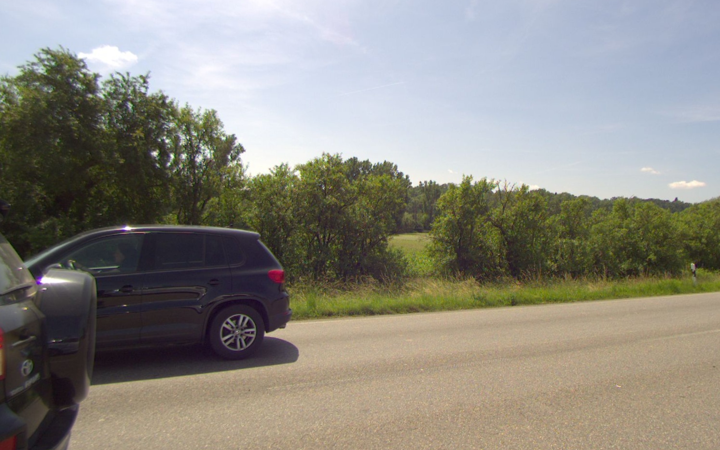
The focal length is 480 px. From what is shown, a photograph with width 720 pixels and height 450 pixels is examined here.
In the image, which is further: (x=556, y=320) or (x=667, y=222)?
(x=667, y=222)

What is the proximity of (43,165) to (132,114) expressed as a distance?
2.94 meters

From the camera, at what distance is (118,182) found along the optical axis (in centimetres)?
1801

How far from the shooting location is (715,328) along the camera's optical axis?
816cm

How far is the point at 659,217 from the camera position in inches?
1071

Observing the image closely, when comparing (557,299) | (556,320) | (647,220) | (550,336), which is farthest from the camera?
(647,220)

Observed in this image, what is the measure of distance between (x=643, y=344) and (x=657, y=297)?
7542mm

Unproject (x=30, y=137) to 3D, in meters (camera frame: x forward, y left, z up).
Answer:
(14.51, 9.53, 2.42)

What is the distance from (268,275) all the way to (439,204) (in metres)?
19.0

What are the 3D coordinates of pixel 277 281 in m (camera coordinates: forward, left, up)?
(6.24, 1.06, -0.71)

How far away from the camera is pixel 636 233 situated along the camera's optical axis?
2808cm

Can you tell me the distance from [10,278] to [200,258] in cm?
365

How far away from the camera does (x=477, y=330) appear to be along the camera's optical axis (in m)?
7.83

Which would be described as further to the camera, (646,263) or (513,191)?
(646,263)

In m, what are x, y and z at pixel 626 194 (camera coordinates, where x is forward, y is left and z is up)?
(30.11, -17.41, 1.90)

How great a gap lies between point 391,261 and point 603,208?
16649 mm

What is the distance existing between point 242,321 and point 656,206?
92.2 ft

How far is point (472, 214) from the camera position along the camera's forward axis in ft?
71.4

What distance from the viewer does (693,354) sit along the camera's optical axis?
6.27 meters

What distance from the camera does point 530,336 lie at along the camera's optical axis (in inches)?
291

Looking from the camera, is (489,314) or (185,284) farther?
(489,314)

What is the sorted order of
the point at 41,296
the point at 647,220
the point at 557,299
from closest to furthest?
the point at 41,296
the point at 557,299
the point at 647,220

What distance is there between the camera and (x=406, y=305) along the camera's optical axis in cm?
1060
